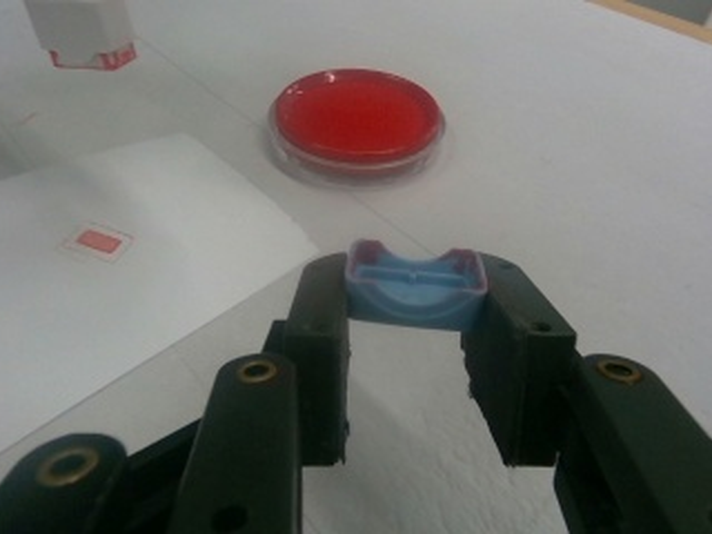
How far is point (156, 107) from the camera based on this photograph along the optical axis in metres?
0.240

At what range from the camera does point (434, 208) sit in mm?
198

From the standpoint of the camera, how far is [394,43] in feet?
0.986

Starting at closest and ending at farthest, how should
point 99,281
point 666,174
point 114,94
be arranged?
1. point 99,281
2. point 666,174
3. point 114,94

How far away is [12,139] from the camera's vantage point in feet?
0.722

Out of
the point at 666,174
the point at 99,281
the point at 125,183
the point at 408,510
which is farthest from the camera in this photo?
the point at 666,174

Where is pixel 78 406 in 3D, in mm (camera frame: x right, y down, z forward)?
(-77, 39, 135)

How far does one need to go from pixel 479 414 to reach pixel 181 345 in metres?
0.092

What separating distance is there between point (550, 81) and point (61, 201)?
0.257 m

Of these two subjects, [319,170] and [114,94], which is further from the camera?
[114,94]

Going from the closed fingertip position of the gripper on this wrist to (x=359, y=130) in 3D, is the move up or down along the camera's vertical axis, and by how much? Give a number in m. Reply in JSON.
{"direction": "up", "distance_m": 0.068}

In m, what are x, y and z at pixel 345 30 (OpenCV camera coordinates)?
(-0.006, -0.153, 0.311)

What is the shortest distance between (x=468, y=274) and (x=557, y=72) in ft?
0.832

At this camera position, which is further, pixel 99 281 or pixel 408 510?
pixel 99 281

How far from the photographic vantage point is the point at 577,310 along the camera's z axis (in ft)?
0.542

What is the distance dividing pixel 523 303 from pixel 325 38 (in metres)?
0.274

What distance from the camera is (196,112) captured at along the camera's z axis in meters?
0.240

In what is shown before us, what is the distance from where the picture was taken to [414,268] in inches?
3.25

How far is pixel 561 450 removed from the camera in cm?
6.8

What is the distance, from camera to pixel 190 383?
0.141 m

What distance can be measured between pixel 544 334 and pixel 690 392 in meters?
0.112

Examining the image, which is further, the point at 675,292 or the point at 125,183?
the point at 125,183

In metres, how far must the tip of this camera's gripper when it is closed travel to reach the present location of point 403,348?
0.044

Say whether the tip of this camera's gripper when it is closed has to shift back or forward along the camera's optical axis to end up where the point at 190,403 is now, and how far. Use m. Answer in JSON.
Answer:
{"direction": "forward", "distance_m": 0.025}

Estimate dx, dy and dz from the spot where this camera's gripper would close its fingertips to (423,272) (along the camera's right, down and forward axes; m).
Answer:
(0.001, -0.008, -0.030)

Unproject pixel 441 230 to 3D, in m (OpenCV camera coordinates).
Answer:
(0.034, -0.014, 0.189)
